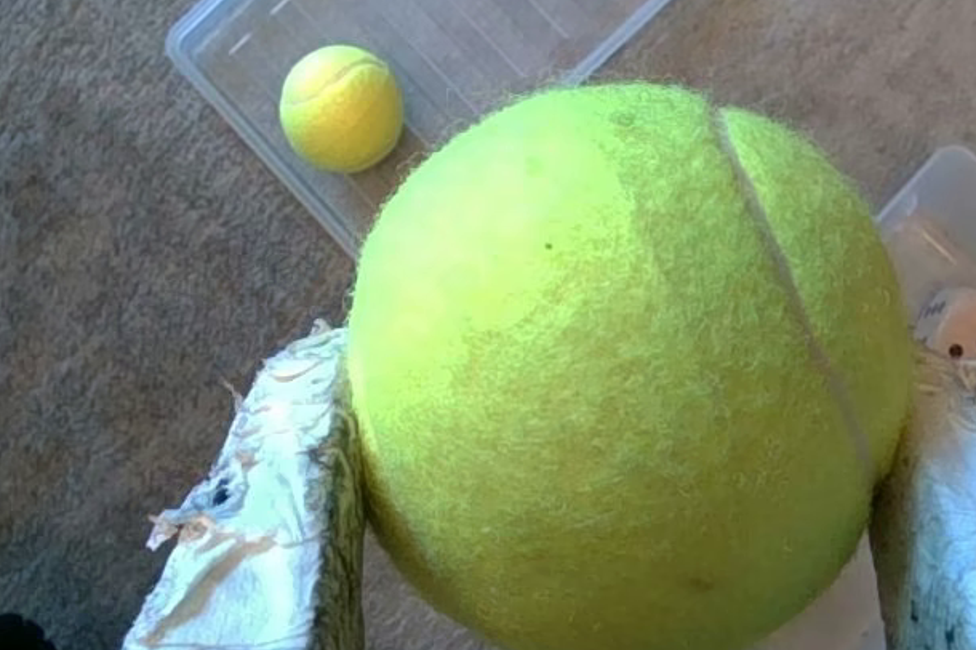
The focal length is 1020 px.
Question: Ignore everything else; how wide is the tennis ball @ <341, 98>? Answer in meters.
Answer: I'd estimate 0.064 metres.

